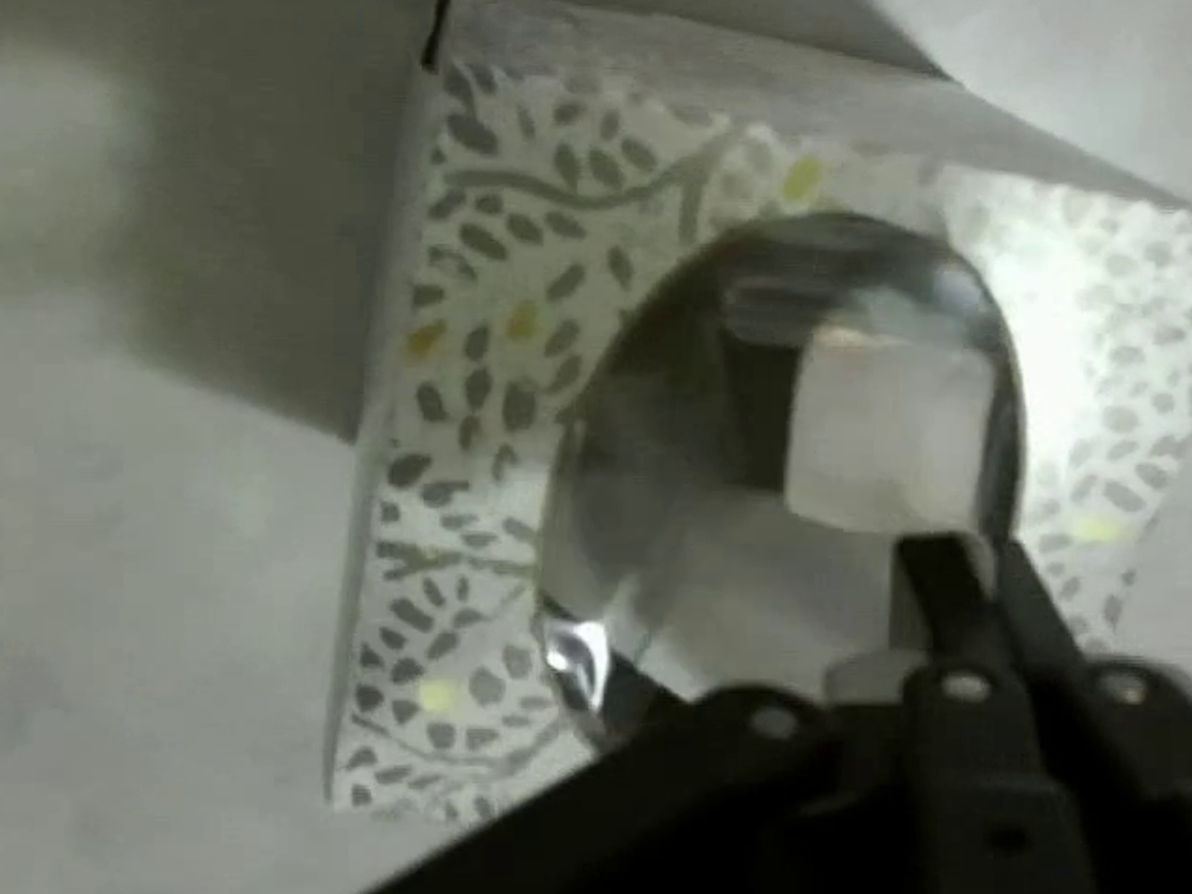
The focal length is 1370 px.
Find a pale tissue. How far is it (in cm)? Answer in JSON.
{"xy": [889, 433], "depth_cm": 16.9}
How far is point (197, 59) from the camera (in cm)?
27.6
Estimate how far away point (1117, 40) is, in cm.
30.0
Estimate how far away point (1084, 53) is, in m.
0.30
